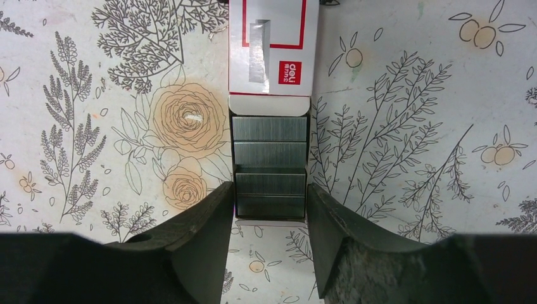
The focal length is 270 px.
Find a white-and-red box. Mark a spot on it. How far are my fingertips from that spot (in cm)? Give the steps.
Where the fingertips would meet: pixel (269, 188), depth ~ 14.9 cm
White-and-red box: pixel (273, 25), depth ~ 11.6 cm
Ahead = object depth - fingertip depth = 11.6 - 14.9 = -3.3 cm
Right of the fingertips ~ 0.2 cm
Down from the fingertips ~ -7.3 cm
Straight-line distance = sqrt(ahead**2 + right**2 + down**2) = sqrt((-3.3)**2 + 0.2**2 + (-7.3)**2) = 8.0 cm
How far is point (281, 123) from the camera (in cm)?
13.1
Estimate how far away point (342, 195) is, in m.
0.152
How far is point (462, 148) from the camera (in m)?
0.140
